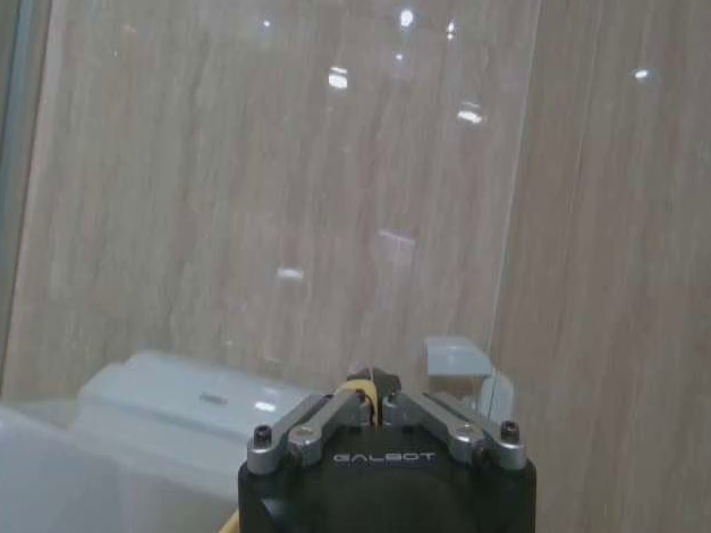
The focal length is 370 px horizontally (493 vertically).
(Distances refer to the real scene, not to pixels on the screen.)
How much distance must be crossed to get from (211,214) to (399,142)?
429mm

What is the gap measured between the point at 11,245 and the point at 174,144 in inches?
15.94

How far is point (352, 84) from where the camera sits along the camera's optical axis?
0.80m

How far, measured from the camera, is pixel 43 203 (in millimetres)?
831

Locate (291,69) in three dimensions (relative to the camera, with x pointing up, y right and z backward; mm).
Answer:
(322, -139, -805)

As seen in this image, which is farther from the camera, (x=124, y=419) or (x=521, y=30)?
(x=521, y=30)

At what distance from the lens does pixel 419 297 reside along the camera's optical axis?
785 mm

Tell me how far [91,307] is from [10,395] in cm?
24.1

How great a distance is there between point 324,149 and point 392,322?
1.042 ft

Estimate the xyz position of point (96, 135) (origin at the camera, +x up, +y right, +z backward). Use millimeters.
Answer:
(221, -583, -827)

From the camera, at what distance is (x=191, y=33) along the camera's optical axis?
819 mm

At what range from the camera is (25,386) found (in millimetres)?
834

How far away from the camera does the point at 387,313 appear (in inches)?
31.15

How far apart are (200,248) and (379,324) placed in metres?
0.41

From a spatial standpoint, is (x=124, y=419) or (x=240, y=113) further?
(x=240, y=113)

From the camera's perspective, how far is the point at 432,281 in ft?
2.57

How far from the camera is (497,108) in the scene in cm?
77.3

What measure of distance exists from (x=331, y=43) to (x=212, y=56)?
26.5 centimetres

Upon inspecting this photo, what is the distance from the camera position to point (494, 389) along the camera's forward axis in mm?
659

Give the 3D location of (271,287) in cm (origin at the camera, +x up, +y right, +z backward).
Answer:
(-3.5, -18.5, -80.6)

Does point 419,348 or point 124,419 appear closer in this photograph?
point 124,419
